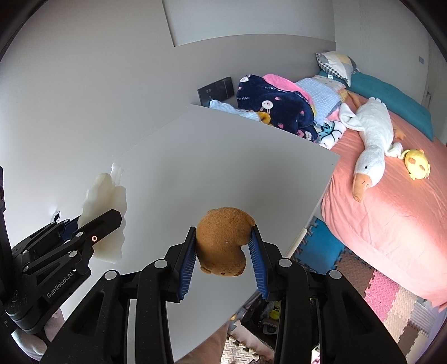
From where this photo was taken, how far away is the white tabletop at 223,156 in inches?
Answer: 12.9
What distance is the brown plush toy at 223,246 from the camera at in inches?
Answer: 3.8
is the spot at 273,95 further away than 30 in from cam
Yes or no?
Answer: No
distance from camera to the navy rabbit-print blanket at 274,106 in inches?
Answer: 19.6
If I'm looking through this camera, how far away is the spot at 221,72 in inches?
Answer: 21.6
